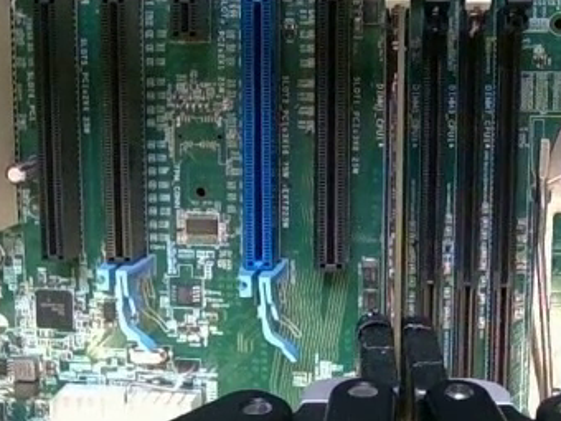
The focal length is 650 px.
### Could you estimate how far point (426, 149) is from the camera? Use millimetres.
179

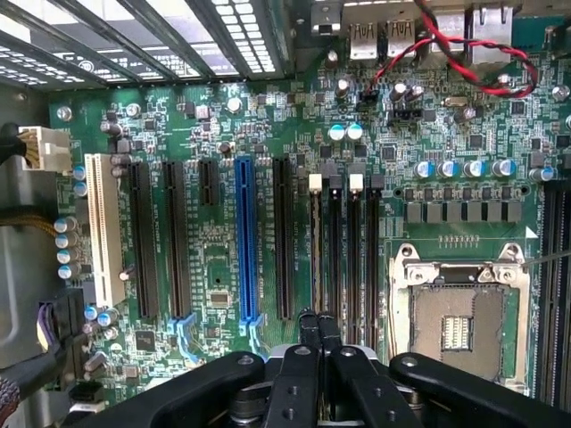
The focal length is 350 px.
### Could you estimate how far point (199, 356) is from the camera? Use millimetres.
211

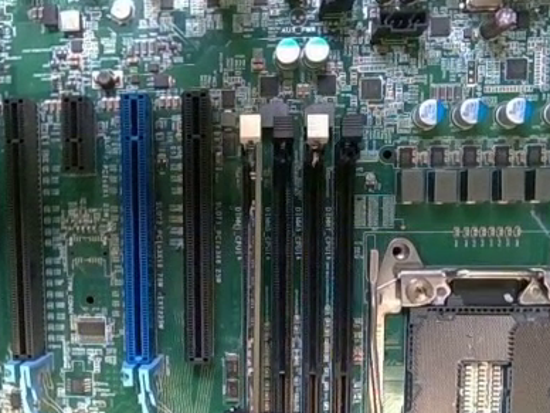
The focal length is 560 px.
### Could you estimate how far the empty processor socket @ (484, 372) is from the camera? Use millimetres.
191

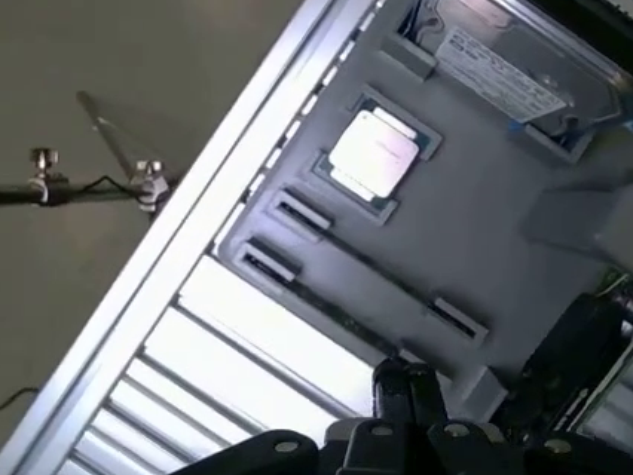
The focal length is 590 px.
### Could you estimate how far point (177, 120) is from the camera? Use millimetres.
1218

